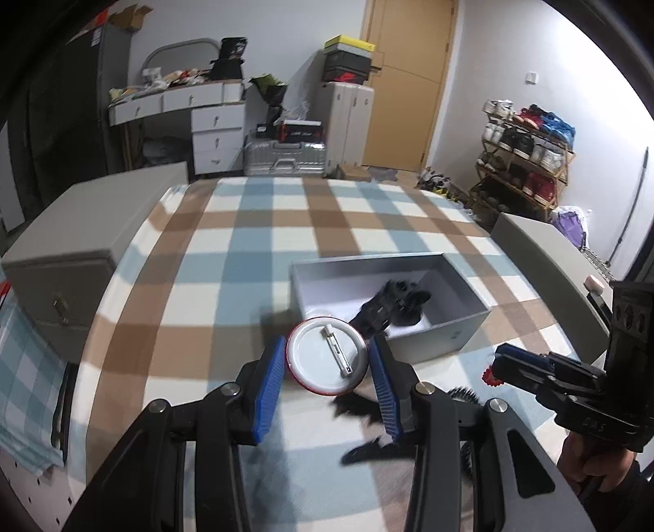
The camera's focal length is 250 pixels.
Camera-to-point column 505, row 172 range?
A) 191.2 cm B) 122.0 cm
B)

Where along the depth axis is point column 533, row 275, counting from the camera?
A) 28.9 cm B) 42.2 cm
B)

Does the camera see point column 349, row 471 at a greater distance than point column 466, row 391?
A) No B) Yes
A)

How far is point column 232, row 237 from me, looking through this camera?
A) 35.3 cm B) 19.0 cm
A)

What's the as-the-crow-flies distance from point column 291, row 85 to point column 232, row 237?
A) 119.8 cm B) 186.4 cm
B)

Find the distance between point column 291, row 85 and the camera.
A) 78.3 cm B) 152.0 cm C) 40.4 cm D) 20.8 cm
B)

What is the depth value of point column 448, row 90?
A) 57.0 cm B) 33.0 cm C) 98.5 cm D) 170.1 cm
D)

